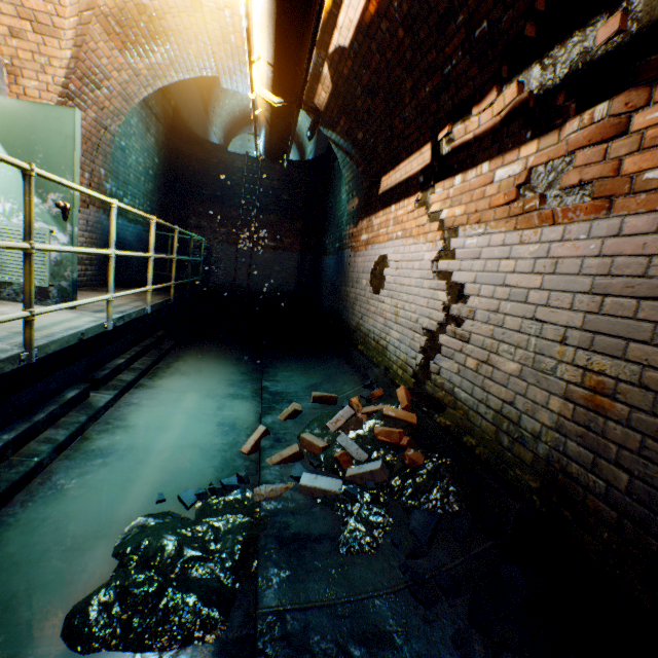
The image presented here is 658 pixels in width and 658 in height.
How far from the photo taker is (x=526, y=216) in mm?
2072

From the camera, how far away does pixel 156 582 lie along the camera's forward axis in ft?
5.57

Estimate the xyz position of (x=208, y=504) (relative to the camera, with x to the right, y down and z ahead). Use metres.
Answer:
(-0.89, 1.30, 2.43)

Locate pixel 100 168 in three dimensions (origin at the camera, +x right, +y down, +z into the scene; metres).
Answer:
(-3.87, -2.72, 5.56)

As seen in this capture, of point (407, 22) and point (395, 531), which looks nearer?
point (395, 531)

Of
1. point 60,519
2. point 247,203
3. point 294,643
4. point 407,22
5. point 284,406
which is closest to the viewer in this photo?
point 294,643

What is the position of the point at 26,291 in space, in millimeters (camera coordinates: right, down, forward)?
(-2074, -257, 2254)

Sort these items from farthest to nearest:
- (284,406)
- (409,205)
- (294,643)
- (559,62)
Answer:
1. (284,406)
2. (409,205)
3. (559,62)
4. (294,643)

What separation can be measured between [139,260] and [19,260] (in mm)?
4570

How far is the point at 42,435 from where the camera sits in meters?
2.79

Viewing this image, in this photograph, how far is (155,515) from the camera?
89.6 inches

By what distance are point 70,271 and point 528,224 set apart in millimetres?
4452

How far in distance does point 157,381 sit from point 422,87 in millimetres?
4733

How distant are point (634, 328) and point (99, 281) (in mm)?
7387

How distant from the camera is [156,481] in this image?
263cm

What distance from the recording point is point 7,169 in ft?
11.5

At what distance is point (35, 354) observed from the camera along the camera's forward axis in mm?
2369

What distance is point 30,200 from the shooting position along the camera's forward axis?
2.17 metres

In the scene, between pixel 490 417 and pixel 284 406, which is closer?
pixel 490 417

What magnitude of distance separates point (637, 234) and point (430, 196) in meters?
2.09

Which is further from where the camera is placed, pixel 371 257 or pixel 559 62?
pixel 371 257

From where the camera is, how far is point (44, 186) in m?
3.53

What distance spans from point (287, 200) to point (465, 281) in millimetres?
9042
